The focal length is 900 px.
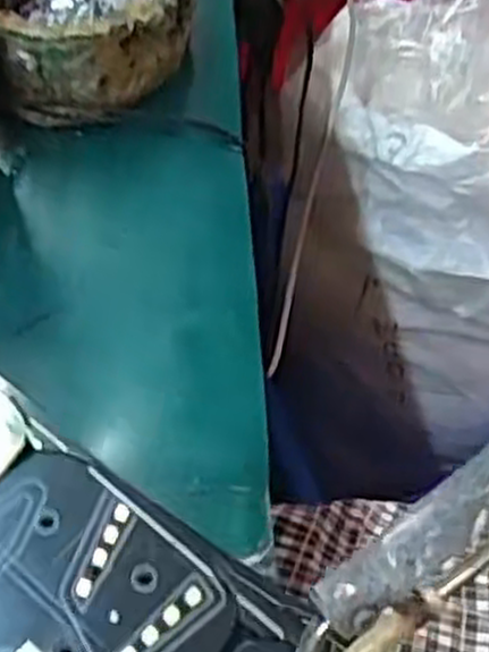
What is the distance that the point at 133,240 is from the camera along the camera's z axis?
30.9 centimetres

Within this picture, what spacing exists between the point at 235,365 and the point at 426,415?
0.61 m

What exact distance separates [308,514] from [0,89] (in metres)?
0.20

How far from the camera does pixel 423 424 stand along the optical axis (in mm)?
866

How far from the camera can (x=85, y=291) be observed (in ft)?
0.97

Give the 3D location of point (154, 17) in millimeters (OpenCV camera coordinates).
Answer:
(-31, -104, 321)

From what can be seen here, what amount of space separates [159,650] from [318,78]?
57.4cm

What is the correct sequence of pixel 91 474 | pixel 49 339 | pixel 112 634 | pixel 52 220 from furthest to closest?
pixel 52 220 → pixel 49 339 → pixel 91 474 → pixel 112 634

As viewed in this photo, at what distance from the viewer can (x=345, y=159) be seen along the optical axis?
2.299ft

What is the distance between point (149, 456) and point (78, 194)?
0.10m

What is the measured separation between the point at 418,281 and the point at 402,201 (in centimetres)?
6.5

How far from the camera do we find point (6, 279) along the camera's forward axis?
11.71 inches

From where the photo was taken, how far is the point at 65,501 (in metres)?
0.24

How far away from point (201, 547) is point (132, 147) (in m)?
0.16

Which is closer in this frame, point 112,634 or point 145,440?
point 112,634

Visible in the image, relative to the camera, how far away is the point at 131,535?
0.781ft

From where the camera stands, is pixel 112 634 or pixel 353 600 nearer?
pixel 353 600

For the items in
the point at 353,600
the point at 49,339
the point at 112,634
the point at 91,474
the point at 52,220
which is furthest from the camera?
the point at 52,220

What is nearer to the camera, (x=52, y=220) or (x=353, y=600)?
(x=353, y=600)

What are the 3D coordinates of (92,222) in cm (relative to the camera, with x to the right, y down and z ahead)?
(-5.2, -3.5, 31.2)

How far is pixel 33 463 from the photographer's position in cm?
24.9

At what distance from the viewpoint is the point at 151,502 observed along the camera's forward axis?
9.77 inches

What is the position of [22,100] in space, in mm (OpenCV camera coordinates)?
(-79, -79, 327)
